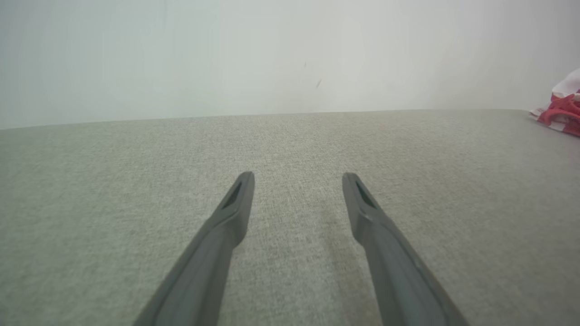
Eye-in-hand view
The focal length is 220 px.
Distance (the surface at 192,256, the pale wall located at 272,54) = 16.6 in
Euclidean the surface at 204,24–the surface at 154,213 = 14.4 in
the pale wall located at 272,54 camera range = 16.1 in
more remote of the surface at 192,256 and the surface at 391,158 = the surface at 391,158
